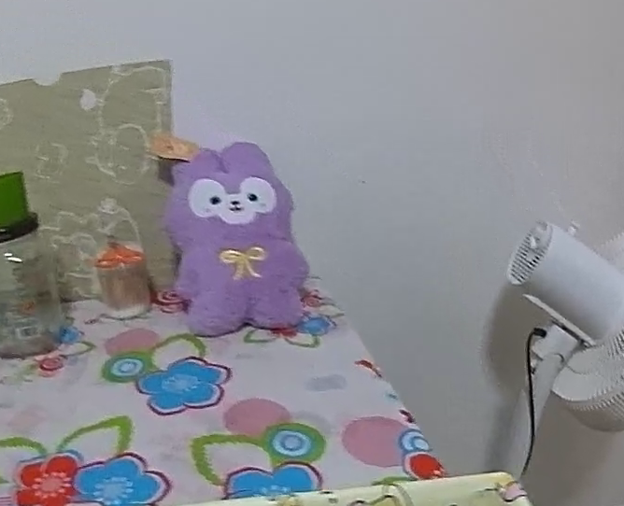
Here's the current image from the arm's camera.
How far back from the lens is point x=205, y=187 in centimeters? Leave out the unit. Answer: 61.0
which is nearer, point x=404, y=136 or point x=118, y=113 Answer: point x=118, y=113
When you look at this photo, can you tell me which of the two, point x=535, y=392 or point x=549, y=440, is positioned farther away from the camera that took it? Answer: point x=549, y=440
